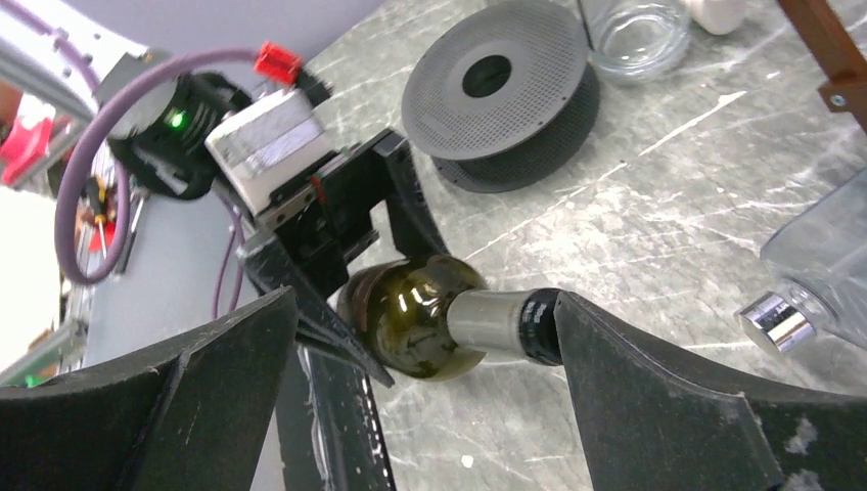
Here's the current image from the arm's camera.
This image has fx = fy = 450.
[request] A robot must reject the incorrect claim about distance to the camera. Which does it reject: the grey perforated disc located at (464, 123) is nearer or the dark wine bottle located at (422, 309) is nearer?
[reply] the grey perforated disc is nearer
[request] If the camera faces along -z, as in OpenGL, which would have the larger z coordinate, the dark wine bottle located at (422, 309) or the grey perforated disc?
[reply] the dark wine bottle
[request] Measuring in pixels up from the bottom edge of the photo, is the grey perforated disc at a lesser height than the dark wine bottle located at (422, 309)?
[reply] no
